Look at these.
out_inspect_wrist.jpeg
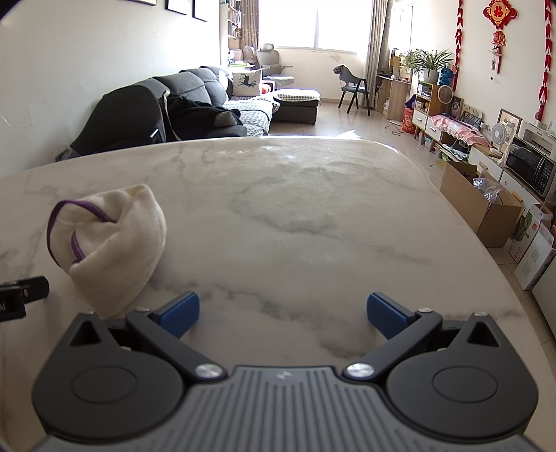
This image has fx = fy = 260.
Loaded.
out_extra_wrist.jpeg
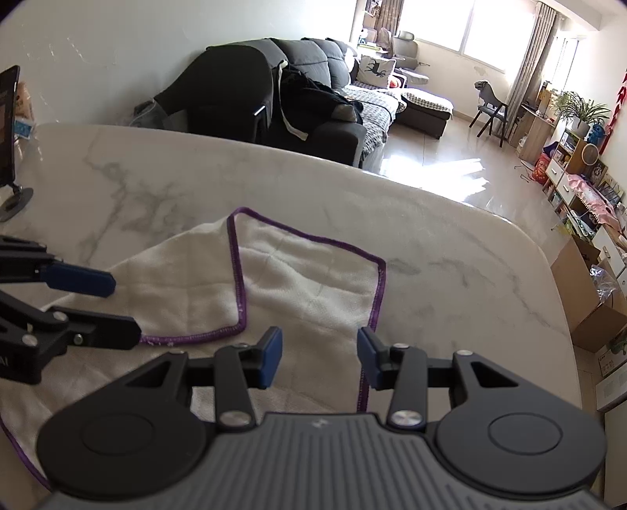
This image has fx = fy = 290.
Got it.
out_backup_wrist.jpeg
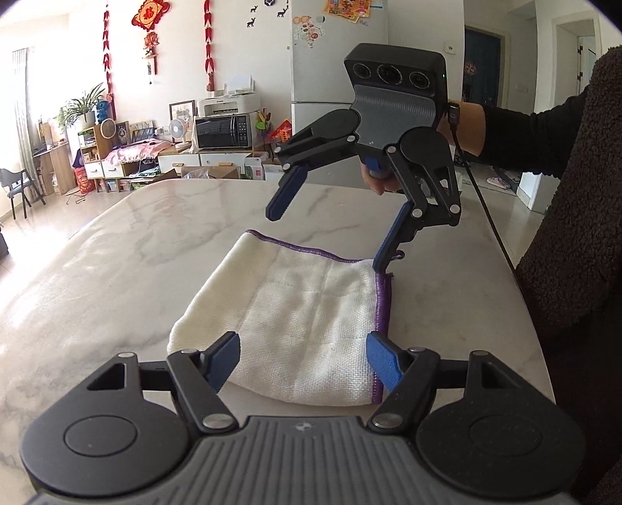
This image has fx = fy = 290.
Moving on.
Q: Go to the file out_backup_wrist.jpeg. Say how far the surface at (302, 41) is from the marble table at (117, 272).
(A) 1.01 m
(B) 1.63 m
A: (B) 1.63 m
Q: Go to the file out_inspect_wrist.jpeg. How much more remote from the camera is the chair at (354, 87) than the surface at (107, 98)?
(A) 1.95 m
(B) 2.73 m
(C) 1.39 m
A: (B) 2.73 m
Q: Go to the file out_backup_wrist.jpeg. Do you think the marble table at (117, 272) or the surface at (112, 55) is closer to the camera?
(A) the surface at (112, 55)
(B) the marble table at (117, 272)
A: (B) the marble table at (117, 272)
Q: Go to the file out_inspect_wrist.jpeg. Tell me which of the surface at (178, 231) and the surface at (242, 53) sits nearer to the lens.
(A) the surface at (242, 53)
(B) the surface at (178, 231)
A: (B) the surface at (178, 231)
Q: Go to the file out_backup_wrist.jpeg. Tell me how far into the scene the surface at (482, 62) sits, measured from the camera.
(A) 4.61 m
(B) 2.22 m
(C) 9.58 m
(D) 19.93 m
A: (B) 2.22 m
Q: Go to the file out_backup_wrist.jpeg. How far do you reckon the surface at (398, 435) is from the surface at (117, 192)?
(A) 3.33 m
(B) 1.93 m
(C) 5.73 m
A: (A) 3.33 m
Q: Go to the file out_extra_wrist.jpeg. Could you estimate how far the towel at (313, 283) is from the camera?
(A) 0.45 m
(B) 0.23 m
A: (B) 0.23 m
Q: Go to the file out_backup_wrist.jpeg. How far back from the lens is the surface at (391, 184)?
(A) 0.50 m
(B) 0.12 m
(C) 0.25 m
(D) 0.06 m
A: (C) 0.25 m
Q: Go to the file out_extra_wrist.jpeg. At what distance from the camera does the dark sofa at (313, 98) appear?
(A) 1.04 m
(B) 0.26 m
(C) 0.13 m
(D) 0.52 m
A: (A) 1.04 m
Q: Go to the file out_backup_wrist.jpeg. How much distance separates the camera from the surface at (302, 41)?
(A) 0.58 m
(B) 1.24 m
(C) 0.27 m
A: (B) 1.24 m
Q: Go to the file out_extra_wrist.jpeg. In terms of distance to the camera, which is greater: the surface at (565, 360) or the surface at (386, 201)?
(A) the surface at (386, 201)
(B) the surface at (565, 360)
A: (A) the surface at (386, 201)
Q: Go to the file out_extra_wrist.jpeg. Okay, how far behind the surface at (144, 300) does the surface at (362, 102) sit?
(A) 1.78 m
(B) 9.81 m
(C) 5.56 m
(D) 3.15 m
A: (A) 1.78 m
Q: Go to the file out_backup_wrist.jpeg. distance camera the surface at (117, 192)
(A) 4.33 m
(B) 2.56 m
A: (B) 2.56 m
